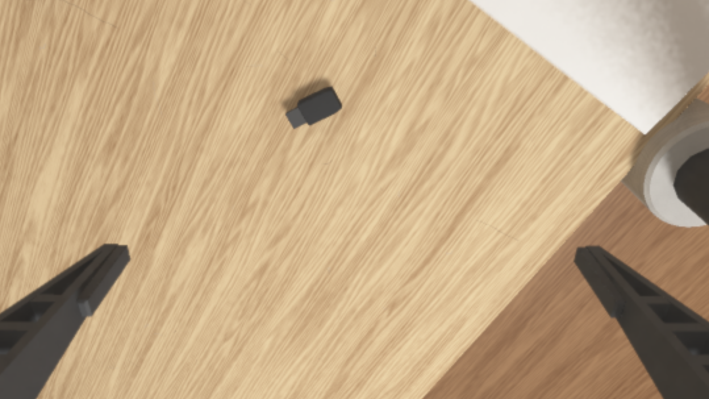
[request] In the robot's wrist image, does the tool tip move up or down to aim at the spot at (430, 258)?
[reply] down
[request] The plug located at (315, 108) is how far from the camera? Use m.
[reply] 0.358
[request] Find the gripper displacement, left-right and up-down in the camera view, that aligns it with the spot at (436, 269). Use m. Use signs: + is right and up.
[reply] (0.070, -0.199)
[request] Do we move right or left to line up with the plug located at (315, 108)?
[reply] left
